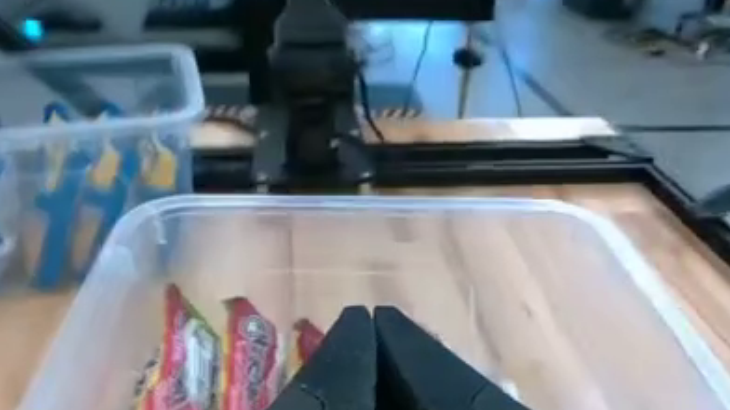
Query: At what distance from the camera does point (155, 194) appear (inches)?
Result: 18.1
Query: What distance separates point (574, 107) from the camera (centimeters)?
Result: 326.6
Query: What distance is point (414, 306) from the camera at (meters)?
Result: 0.489
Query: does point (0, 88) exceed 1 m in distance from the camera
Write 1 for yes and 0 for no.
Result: 0
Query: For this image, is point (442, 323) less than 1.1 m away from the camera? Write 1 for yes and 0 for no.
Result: 1
